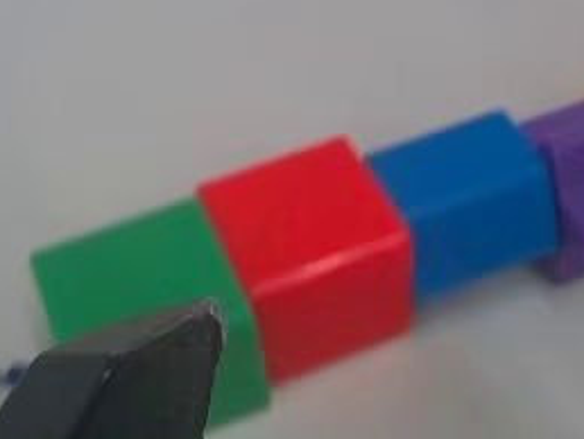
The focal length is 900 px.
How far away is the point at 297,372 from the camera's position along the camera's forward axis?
17.8 cm

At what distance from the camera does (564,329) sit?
0.177 meters

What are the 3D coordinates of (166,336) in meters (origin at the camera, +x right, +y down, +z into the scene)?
(-0.012, 0.011, 0.087)

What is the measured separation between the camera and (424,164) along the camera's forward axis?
175 mm

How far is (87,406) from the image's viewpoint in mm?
72

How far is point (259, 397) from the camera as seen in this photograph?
0.564 ft

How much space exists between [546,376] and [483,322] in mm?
18

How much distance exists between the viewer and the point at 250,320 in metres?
0.157

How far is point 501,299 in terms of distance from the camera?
18.5 centimetres

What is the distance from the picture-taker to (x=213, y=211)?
0.565 ft

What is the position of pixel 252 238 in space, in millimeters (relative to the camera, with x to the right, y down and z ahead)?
(-7, 4, 168)

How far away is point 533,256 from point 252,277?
5.8 cm

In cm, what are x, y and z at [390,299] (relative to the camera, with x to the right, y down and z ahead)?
(1.9, 1.6, 17.4)

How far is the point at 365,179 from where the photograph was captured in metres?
0.173
